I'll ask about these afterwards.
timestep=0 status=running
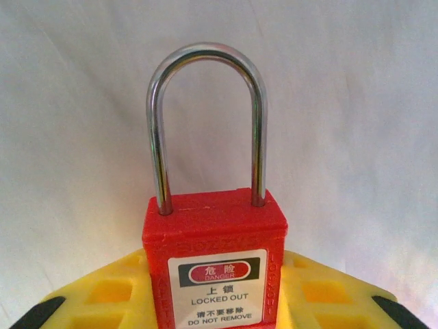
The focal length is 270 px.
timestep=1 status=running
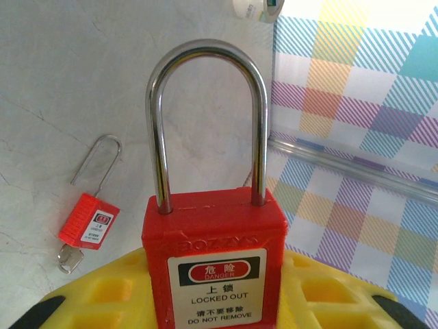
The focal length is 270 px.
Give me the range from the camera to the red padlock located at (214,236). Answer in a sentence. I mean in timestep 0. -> It's about 2.6 inches away.
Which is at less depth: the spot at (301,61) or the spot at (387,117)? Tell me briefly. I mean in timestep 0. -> The spot at (301,61).
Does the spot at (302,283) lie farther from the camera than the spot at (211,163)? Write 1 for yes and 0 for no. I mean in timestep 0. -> 0
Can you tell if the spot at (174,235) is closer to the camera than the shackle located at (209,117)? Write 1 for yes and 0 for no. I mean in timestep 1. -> 1
